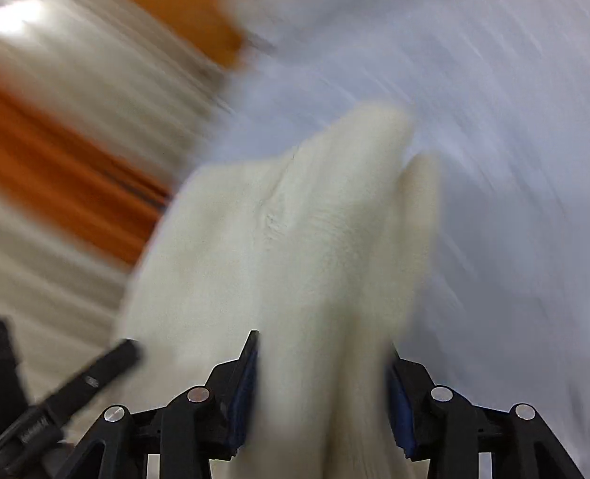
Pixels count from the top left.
The photo places the spot at pixel <181, 57> at a depth of one thousand seven hundred sixty millimetres.
The spot at pixel <181, 57> and the spot at pixel <113, 229> are one thousand four hundred twenty-three millimetres apart.
The straight-line distance between the spot at pixel <344, 31> and the spot at pixel <490, 323> is six hundred ninety-one millimetres.
As far as I can tell, the spot at pixel <113, 229> is one thousand two hundred three millimetres from the camera.
From where the picture was taken, the spot at pixel <459, 43> is about three hundred two millimetres away.
Between the spot at pixel <344, 31> and the spot at pixel <490, 323>, the nearer to the camera turns out to be the spot at pixel <490, 323>.
The depth of the spot at pixel <128, 267> is one thousand two hundred forty-three millimetres.
In this image, the depth of the spot at pixel <359, 73> is roughly four hundred eleven millimetres.
